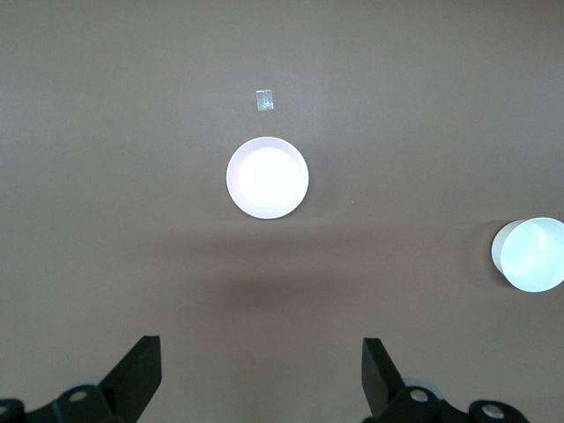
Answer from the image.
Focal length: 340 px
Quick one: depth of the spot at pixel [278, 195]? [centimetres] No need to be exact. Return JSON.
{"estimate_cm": 54}

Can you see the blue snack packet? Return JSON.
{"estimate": false}

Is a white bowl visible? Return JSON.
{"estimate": true}

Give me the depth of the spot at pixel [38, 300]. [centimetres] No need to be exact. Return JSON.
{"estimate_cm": 57}

